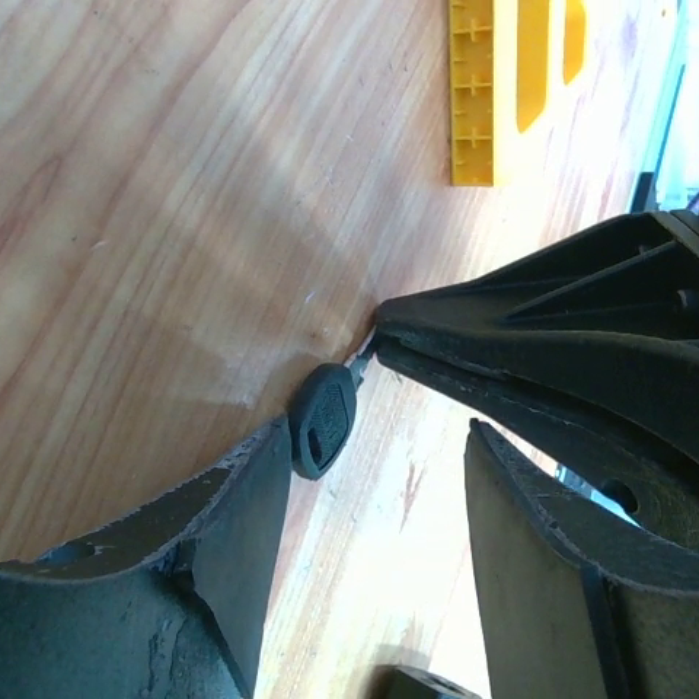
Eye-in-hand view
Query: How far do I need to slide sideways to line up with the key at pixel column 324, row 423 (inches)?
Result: 0.5 in to the left
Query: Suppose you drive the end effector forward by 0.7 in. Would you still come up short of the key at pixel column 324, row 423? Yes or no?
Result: no
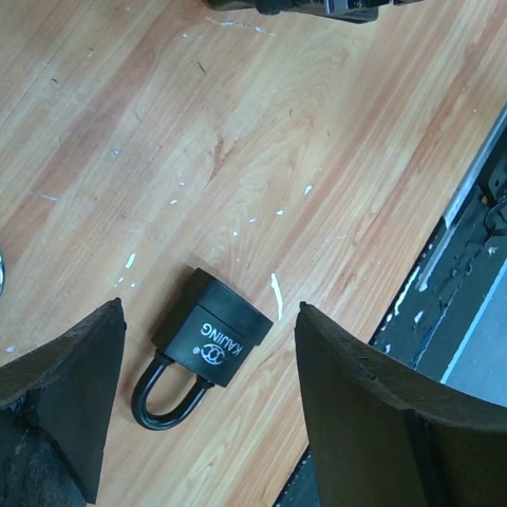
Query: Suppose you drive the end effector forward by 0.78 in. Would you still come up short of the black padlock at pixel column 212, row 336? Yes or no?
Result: yes
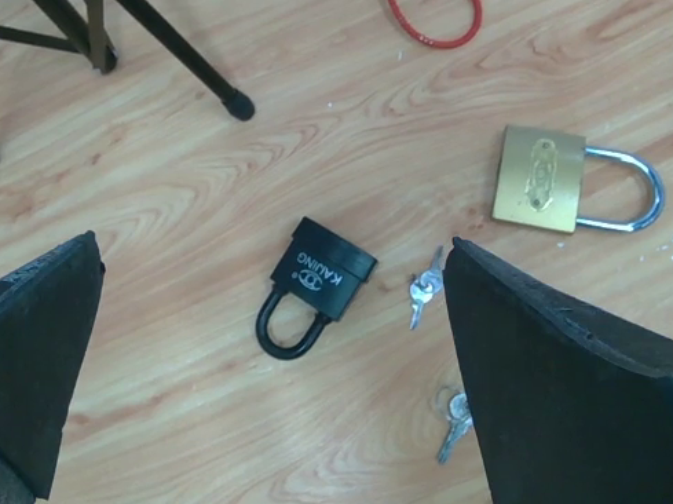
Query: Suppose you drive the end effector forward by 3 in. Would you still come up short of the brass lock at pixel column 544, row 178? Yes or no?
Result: yes
